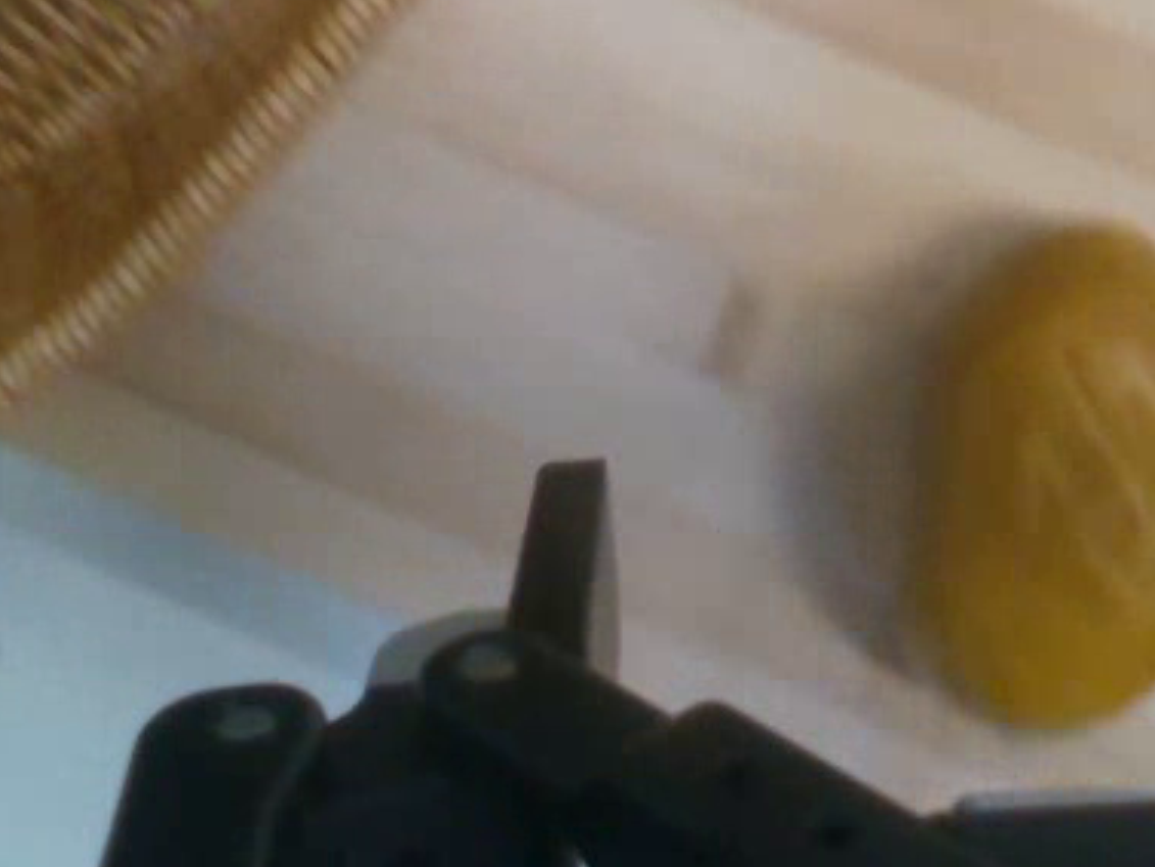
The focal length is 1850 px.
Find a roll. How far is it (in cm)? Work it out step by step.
Pixel: (1076, 476)
Endpoints: (1045, 726), (1089, 226)
Span in pixels = √((1089 − 1045)² + (726 − 226)²) = 502 px
Actual span ≈ 8.6 cm
Distance = focal length × actual span / span in pixels = 1850 × 8.6 / 502 = 31.7 cm
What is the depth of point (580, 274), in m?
0.358
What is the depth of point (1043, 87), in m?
0.351
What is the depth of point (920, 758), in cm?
35.7
